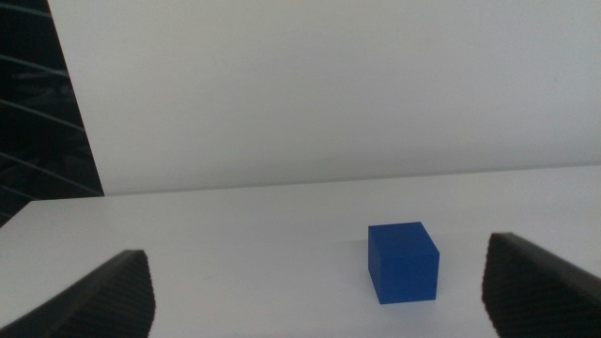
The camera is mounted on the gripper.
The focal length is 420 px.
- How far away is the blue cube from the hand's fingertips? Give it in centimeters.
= 25.3
